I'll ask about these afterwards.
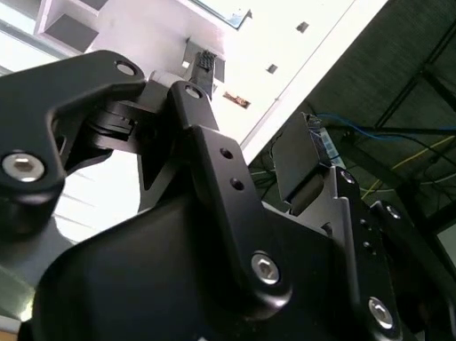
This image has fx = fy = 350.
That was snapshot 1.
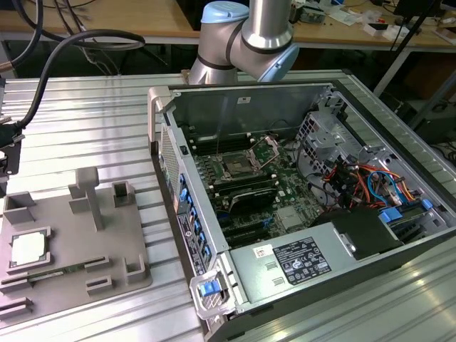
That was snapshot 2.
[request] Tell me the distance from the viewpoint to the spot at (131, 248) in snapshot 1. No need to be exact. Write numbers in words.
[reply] seven centimetres
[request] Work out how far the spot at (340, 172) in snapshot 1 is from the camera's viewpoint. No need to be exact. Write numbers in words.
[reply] thirteen centimetres
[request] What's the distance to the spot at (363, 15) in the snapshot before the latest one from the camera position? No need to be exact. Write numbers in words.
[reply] twenty-seven centimetres
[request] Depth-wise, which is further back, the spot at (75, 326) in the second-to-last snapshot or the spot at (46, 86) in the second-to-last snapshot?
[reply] the spot at (46, 86) in the second-to-last snapshot
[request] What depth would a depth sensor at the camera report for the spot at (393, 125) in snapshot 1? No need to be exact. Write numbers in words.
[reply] one hundred twenty-nine centimetres
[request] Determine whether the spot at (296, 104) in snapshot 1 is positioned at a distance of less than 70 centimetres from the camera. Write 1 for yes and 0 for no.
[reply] 1
